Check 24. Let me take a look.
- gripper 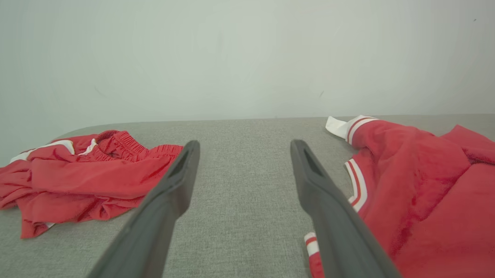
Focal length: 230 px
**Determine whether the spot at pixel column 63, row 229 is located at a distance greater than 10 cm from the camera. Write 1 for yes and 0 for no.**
1

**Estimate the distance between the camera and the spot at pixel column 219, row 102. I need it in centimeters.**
62.1

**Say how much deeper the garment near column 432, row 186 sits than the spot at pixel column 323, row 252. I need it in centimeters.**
18.5

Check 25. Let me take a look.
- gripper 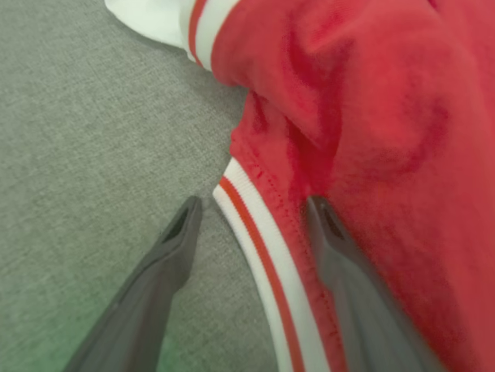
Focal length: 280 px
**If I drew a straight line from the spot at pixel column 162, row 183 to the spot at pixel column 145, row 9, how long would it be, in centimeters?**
8.5

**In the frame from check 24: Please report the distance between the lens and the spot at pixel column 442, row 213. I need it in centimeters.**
21.5

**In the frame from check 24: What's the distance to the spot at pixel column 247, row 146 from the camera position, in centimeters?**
35.4

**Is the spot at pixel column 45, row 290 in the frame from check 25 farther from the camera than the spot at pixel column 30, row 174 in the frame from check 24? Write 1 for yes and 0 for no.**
0

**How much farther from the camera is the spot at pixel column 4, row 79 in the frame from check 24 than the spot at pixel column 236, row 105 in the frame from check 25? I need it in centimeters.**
43.0

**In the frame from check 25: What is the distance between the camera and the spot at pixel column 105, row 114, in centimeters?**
10.6

